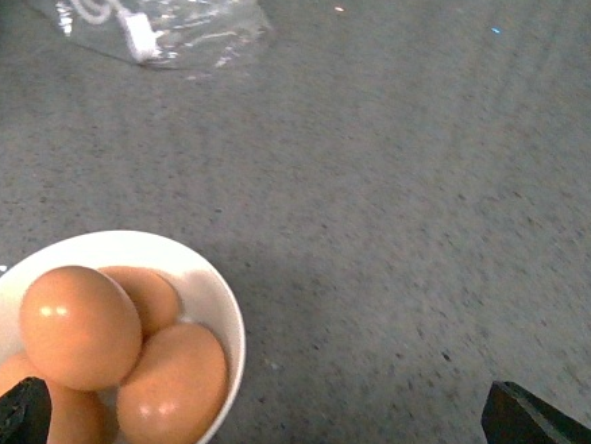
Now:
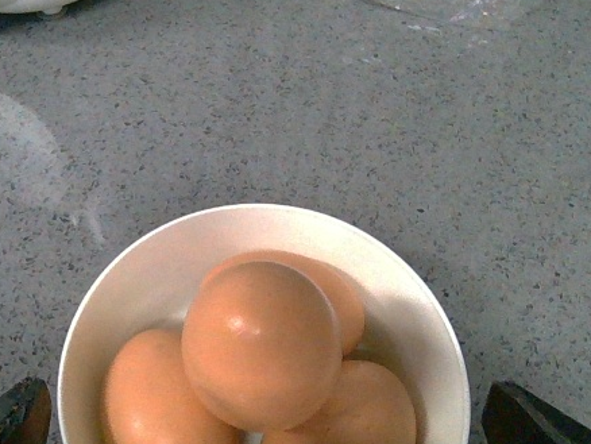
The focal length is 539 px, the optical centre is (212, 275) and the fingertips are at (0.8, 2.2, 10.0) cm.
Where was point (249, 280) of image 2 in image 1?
[52, 280]
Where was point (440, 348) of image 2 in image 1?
[223, 297]
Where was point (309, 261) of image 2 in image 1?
[126, 267]
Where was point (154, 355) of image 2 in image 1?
[19, 366]
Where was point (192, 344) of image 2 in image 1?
[25, 339]
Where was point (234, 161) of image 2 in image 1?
[69, 216]
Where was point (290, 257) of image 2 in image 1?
[111, 268]
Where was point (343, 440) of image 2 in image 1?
[164, 375]
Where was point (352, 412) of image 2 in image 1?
[166, 355]
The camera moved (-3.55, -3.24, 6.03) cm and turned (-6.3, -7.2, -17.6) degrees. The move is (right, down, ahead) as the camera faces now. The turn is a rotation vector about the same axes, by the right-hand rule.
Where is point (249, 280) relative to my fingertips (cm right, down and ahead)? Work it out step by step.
Same point in image 1: (52, 280)
Lens distortion: small
Corrected for the turn = (52, 280) rotated by (6.3, 7.2, 17.6) degrees = (136, 184)
Parallax in x = 136 − 249 = -113 px
Pixels from centre = 136 − 212 = -76 px
Depth = (focal length × move right − pixels from centre × move ahead) ÷ parallax = (539 × (-3.55) − (-76) × 6.03) ÷ (-113) = (-1913.45 − (-458.28)) ÷ (-113) = -1455.17 ÷ (-113) = 12.9 cm
Right of the camera = (x − centre x) × depth ÷ focal length = (249 − 212) × 12.9 ÷ 539 = 0.9 cm
Down from the camera = (y − centre y) × depth ÷ focal length = (280 − 275) × 12.9 ÷ 539 = 0.1 cm
From the fingertips = (right, down, depth) − fingertips = (0.9, 0.1, 12.9) − (0.8, 2.2, 10.0) = (0.1, -2.1, 2.9) cm
Would closing now pinch that exact spot? no
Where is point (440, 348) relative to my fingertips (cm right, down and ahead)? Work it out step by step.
Same point in image 1: (223, 297)
Lens distortion: small
Corrected for the turn = (223, 297) rotated by (6.3, 7.2, 17.6) degrees = (292, 251)
Parallax in x = 292 − 440 = -148 px
Pixels from centre = 292 − 212 = 80 px
Depth = (focal length × move right − pixels from centre × move ahead) ÷ parallax = (539 × (-3.55) − 80 × 6.03) ÷ (-148) = (-1913.45 − 482.4) ÷ (-148) = -2395.85 ÷ (-148) = 16.2 cm
Right of the camera = (x − centre x) × depth ÷ focal length = (440 − 212) × 16.2 ÷ 539 = 6.9 cm
Down from the camera = (y − centre y) × depth ÷ focal length = (348 − 275) × 16.2 ÷ 539 = 2.2 cm
From the fingertips = (right, down, depth) − fingertips = (6.9, 2.2, 16.2) − (0.8, 2.2, 10.0) = (6.1, 0.0, 6.2) cm
Would closing now pinch that exact spot? no
